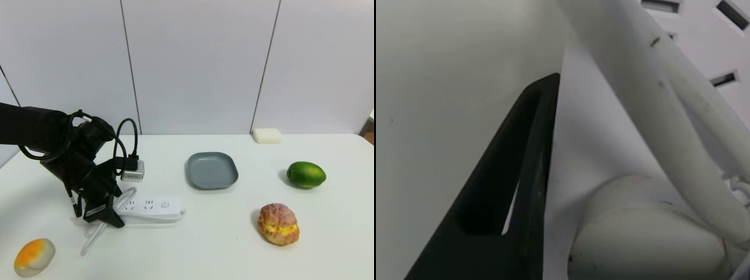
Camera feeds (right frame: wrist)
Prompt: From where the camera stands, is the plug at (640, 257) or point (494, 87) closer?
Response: plug at (640, 257)

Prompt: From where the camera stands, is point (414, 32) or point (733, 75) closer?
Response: point (733, 75)

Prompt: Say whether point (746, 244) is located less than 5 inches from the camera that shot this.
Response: Yes.

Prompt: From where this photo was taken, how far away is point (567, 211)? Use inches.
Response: 4.7

